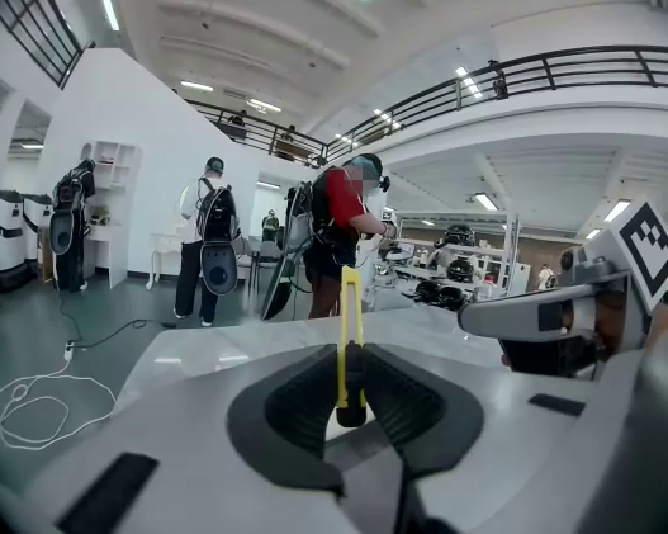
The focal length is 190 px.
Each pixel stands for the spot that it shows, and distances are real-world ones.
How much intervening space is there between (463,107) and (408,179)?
2.00 m

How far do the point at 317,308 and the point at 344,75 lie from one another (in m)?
5.49

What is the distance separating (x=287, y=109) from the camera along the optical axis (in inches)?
212.04

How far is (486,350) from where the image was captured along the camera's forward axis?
0.49 m

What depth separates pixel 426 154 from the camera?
2.10 metres

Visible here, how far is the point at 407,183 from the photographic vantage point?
12.774ft

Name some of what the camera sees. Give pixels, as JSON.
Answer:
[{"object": "utility knife", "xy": [349, 331]}]

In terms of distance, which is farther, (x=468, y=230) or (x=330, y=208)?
(x=468, y=230)

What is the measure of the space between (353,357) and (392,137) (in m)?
3.19

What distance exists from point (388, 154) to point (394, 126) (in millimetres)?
1154

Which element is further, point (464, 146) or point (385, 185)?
point (464, 146)

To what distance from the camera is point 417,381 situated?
0.06 meters

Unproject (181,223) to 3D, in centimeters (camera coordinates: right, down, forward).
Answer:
(-218.7, -57.9, 232.9)

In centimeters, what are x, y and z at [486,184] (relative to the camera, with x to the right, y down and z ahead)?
(295.5, -158.4, 287.6)

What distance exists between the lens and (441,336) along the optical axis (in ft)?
1.96

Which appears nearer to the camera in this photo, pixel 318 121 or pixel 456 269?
pixel 456 269

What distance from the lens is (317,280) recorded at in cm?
116.2

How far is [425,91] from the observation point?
86.47 inches
